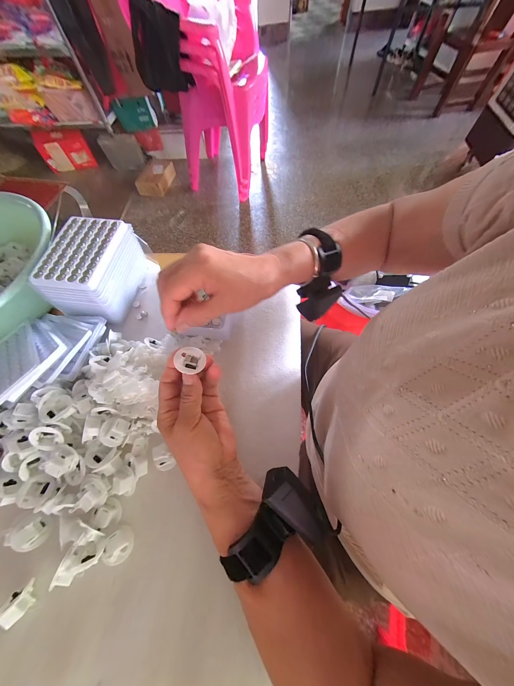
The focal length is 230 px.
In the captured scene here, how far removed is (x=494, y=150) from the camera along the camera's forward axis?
149.5cm

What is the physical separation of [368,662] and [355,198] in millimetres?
1798

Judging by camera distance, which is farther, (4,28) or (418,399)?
(4,28)

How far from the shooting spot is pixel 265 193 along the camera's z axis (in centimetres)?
167.6

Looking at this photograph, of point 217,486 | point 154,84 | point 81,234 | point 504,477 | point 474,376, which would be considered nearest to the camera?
point 504,477

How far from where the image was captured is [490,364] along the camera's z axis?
0.157 m

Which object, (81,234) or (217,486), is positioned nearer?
(217,486)

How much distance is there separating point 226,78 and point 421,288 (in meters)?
1.609

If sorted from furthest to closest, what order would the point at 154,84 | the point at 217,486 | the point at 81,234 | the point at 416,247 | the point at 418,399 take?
the point at 154,84, the point at 81,234, the point at 416,247, the point at 217,486, the point at 418,399

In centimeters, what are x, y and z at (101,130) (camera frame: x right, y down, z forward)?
(-114.7, -156.8, 167.2)

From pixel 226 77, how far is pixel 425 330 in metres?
1.659

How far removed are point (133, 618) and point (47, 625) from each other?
0.075 m

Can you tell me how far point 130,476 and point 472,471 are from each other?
31.1cm

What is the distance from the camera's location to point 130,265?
36.7 centimetres

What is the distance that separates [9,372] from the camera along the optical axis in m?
0.285

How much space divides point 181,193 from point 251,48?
2.906 feet

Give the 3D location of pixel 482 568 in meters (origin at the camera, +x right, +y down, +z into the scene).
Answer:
(0.118, 0.117, 0.118)

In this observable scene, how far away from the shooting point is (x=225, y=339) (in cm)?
34.2

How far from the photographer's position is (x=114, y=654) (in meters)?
0.205

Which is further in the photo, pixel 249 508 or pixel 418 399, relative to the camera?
pixel 249 508

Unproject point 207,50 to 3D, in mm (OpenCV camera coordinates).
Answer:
(-231, -1371, 1064)

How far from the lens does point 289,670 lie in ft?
0.594

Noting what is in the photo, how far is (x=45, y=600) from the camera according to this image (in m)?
0.220
